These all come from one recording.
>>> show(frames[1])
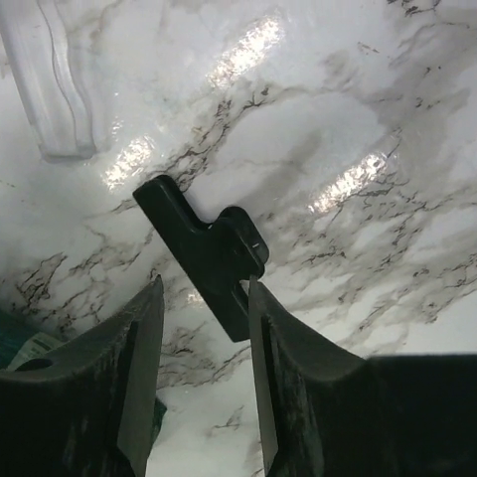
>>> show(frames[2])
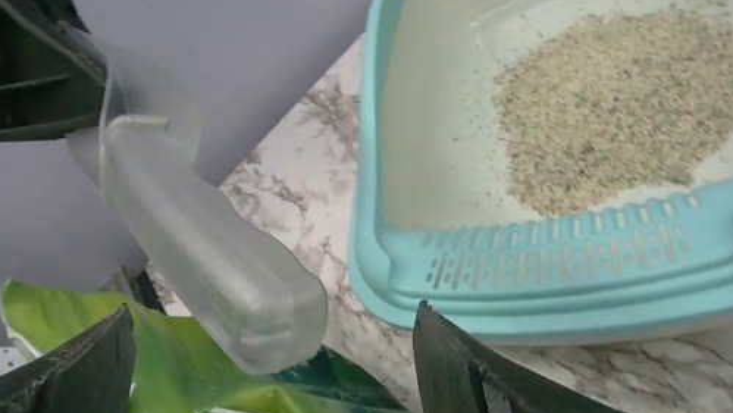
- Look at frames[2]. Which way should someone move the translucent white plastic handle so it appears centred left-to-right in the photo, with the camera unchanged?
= right
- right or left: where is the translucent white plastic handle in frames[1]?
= left
